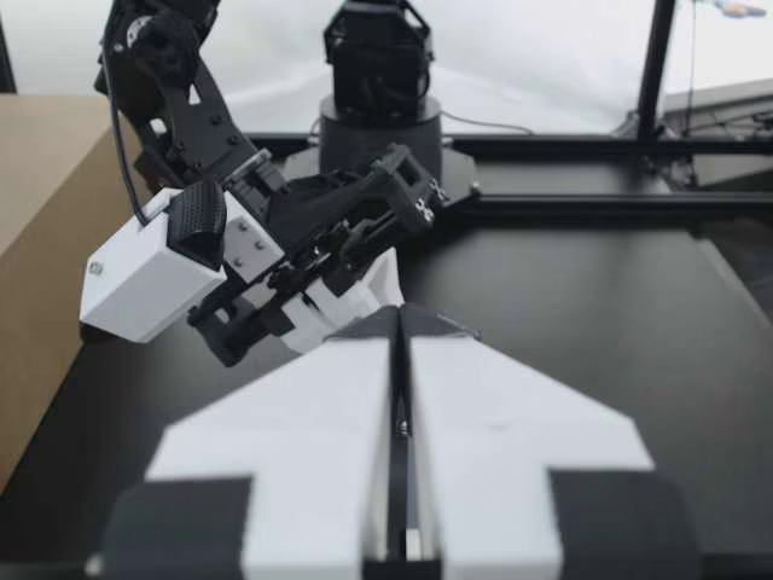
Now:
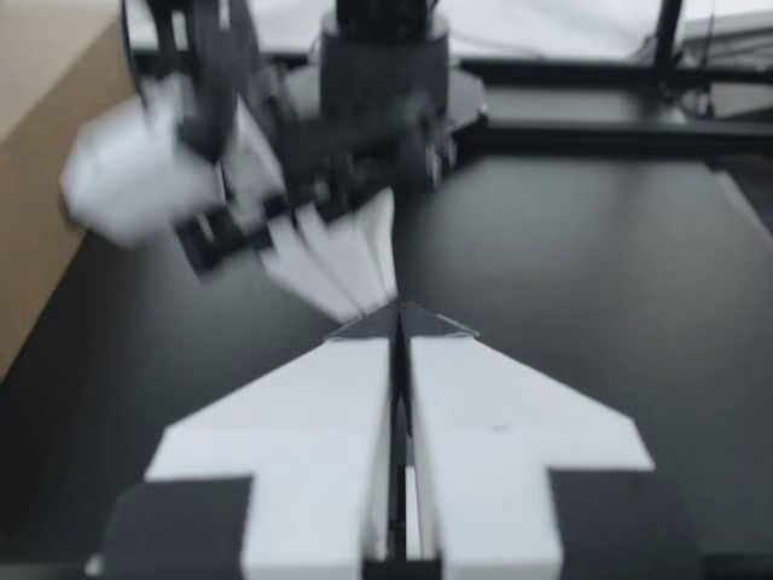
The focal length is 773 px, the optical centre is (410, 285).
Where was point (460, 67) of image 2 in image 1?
[452, 145]
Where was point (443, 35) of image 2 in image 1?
[435, 116]
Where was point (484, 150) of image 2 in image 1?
[479, 224]
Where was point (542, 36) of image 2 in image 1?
[530, 115]
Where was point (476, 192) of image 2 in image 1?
[471, 264]
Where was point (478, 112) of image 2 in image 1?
[471, 188]
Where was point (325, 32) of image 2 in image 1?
[324, 116]
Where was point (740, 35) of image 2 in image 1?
[719, 108]
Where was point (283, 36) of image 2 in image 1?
[284, 121]
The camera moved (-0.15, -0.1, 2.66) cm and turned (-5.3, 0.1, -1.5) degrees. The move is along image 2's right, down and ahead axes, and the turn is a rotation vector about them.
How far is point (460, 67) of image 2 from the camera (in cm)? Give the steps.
In image 1: (452, 145)
Lens distortion: small
With the camera's turn undone = (452, 145) rotated by (5.3, -0.1, 1.5) degrees = (456, 71)
Disparity in x = 456 - 460 = -4 px, too small to triangulate
Depth ≈ 85.4 cm
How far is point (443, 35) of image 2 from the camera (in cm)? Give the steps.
In image 1: (435, 116)
Lens distortion: small
With the camera's turn undone = (435, 116) rotated by (5.3, -0.1, 1.5) degrees = (440, 40)
Disparity in y = 40 - 35 = 5 px, too small to triangulate
Depth ≈ 69.3 cm
